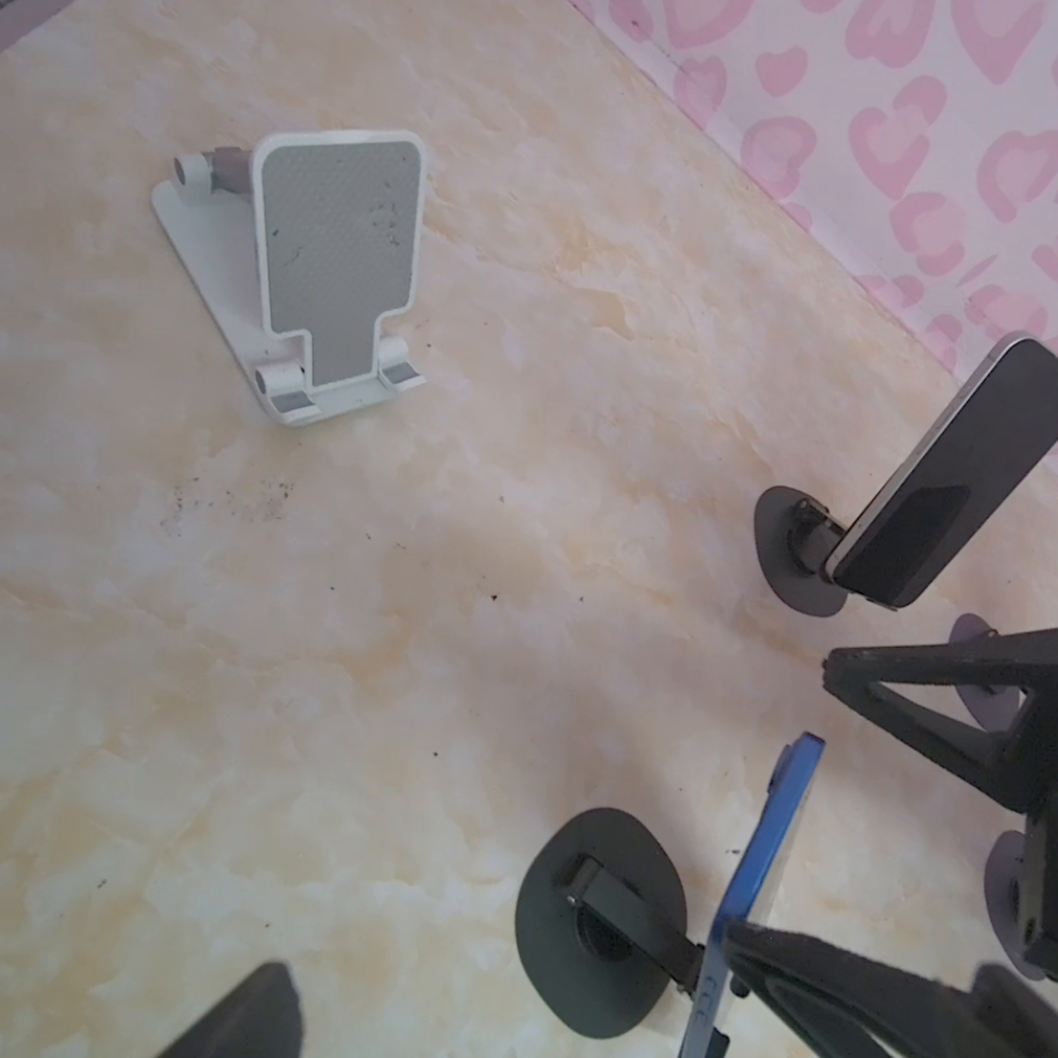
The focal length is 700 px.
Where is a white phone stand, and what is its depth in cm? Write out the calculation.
Location: (291, 222)
Opposite edges: (278, 134), (340, 413)
Span in the image = sqrt((340 - 278)**2 + (413 - 134)**2) = 286 px
Actual span ~ 10.5 cm
Distance from the camera = focal length * actual span / span in the image = 700 * 10.5 / 286 = 25.7 cm
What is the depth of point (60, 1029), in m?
0.208
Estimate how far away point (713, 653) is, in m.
0.390
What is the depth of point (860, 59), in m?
0.511
